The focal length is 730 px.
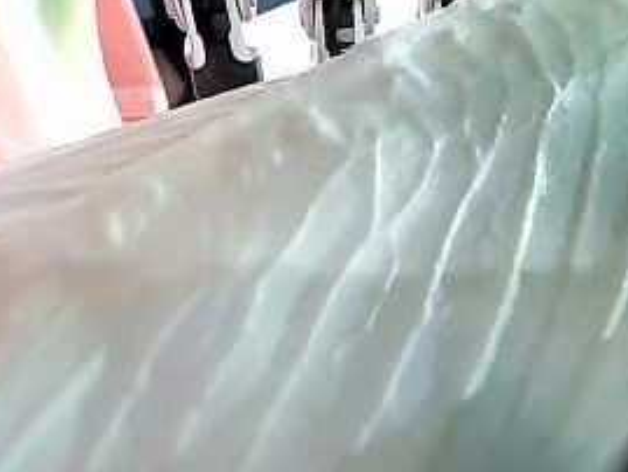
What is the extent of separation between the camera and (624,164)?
100mm

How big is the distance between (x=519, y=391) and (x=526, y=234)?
0.81 inches

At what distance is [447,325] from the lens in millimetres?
92

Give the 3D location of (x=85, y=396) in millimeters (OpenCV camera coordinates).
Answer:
(-25, 18, 87)

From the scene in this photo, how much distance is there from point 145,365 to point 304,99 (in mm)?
39

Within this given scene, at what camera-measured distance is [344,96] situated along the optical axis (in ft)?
0.325

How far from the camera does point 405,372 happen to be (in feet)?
0.298

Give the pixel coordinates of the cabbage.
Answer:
(222, 389)

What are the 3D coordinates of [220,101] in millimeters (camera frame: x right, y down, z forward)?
(-12, -18, 100)

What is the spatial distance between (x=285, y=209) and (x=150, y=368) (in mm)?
25

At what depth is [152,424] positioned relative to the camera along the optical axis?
87 millimetres

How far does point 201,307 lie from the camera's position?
9.0 cm

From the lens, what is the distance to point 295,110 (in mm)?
98

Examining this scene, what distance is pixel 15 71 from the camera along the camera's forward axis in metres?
0.519

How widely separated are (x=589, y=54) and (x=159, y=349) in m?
0.072
